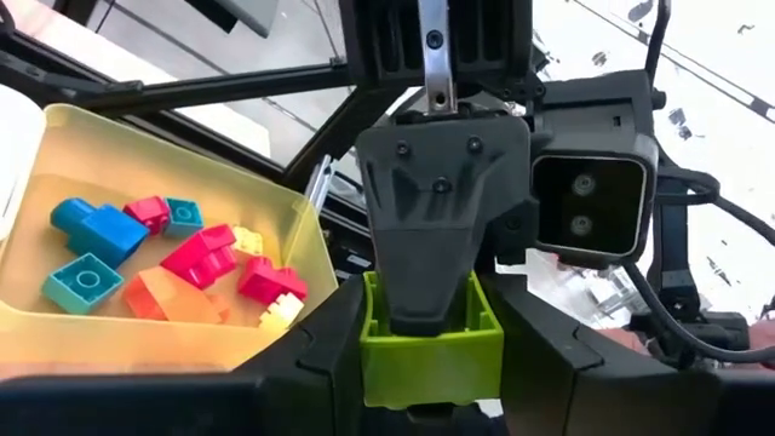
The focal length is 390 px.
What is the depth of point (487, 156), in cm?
12.6
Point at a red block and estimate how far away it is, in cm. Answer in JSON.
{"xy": [149, 210], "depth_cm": 33.4}
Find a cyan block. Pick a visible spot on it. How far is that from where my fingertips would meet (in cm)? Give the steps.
Where the fingertips would meet: pixel (427, 289), depth ≈ 11.0 cm
Cyan block: pixel (81, 284), depth ≈ 26.7 cm
Forward = object depth − fingertip depth = 26.7 − 11.0 = 15.7 cm
Right of the fingertips ≈ -22.3 cm
Down from the fingertips ≈ 2.4 cm
Distance = √(forward² + right² + down²) = √(15.7² + (-22.3)² + 2.4²) = 27.4 cm
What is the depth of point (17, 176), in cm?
23.3
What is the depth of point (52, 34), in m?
0.42
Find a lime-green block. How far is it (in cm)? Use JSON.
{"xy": [442, 368], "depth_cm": 8.7}
